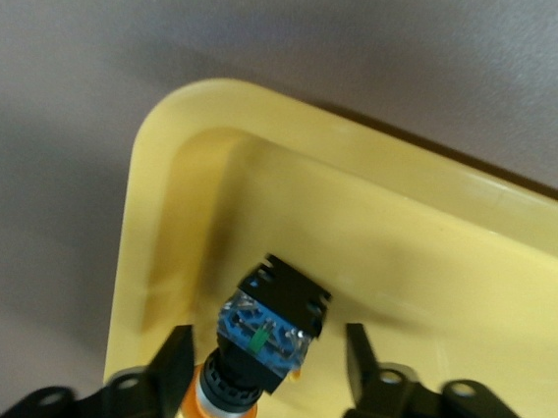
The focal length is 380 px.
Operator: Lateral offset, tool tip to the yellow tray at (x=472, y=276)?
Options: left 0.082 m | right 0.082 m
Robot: right 0.082 m
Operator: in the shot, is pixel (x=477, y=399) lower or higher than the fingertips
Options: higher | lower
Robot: lower
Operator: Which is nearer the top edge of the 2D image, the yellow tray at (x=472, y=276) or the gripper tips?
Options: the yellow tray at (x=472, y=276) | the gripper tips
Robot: the yellow tray at (x=472, y=276)
